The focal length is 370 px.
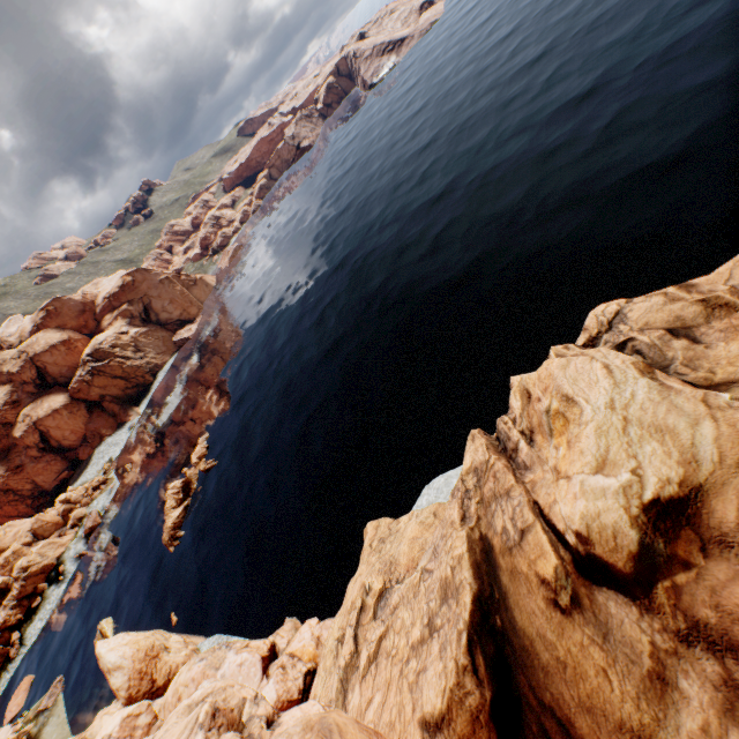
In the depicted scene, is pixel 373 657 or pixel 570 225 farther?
pixel 570 225

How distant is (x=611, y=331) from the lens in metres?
15.2

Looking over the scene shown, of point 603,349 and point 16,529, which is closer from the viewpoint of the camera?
point 603,349

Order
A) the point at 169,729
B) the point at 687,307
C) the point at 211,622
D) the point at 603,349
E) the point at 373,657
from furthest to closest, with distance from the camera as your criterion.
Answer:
the point at 211,622, the point at 169,729, the point at 373,657, the point at 687,307, the point at 603,349

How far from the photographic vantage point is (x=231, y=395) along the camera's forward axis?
6209 cm

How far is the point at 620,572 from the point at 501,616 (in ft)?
14.0

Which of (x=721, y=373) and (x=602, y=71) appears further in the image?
(x=602, y=71)

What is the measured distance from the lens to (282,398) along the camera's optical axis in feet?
167

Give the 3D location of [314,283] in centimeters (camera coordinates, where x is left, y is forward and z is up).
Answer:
(968, 6519, 1518)

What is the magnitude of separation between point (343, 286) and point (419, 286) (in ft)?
54.5

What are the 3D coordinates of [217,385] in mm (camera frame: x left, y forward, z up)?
(28201, 68625, -2895)

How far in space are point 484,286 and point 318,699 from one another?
34.8m

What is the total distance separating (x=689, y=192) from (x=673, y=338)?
84.9 feet

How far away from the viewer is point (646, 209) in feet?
98.9

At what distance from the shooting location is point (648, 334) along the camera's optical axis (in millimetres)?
12648

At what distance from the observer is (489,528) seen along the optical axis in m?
12.7

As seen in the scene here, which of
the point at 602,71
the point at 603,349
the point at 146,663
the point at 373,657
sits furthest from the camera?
the point at 602,71

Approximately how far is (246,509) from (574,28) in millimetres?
80942

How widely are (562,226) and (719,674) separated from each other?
35995 millimetres

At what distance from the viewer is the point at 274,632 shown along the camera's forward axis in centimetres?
3112

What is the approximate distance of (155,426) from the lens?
78.4m

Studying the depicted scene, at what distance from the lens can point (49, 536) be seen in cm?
6956

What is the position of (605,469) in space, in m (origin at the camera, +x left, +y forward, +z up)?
(-5.72, 8.95, -2.42)
